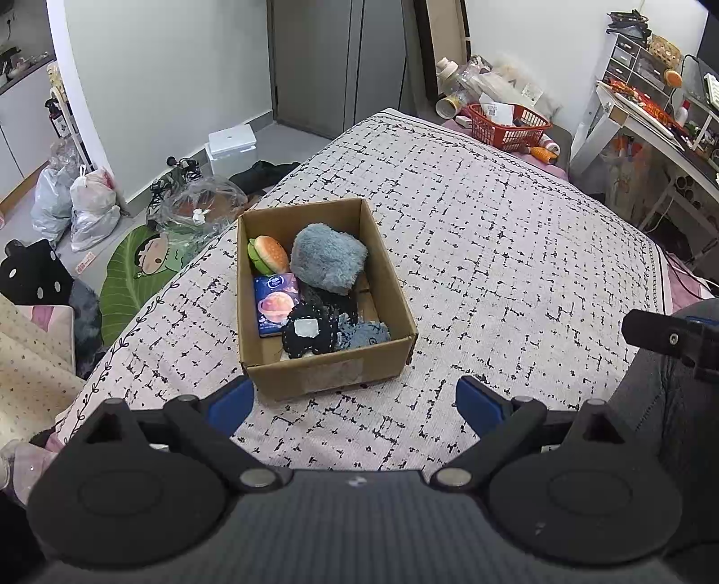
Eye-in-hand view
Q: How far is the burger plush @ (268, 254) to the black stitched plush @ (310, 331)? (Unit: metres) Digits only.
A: 0.112
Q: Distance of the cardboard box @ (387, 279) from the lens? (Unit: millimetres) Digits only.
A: 353
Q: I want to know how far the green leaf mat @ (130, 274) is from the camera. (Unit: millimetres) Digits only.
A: 979
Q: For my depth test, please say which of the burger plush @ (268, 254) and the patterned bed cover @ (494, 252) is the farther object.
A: patterned bed cover
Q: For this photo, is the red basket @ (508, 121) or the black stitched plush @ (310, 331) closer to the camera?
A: black stitched plush
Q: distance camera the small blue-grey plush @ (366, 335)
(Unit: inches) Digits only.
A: 14.1
